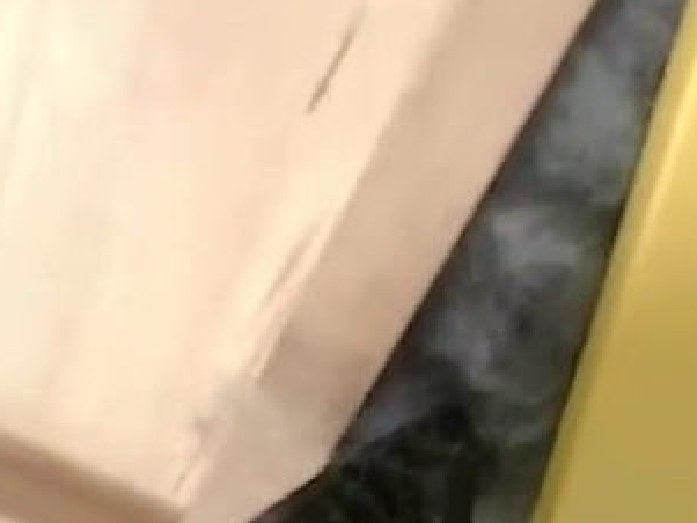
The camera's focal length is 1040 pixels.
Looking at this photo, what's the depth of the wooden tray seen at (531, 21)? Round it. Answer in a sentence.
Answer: In this image, the depth of the wooden tray seen at (531, 21) is roughly 9 cm.
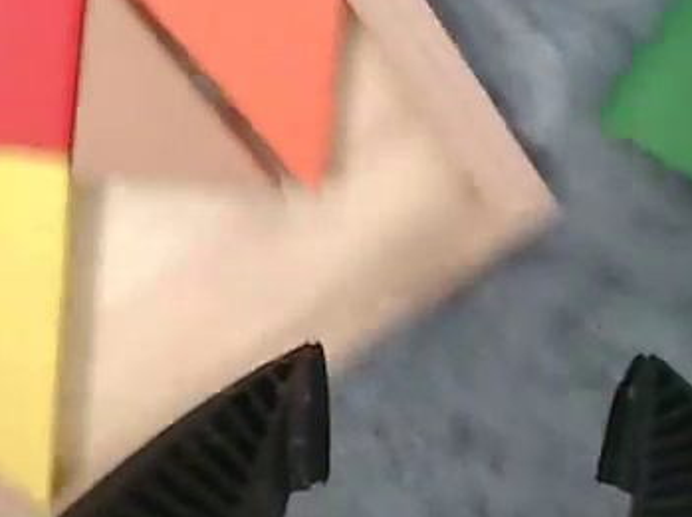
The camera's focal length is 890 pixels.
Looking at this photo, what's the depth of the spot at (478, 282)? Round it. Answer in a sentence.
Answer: In this image, the depth of the spot at (478, 282) is roughly 18 cm.
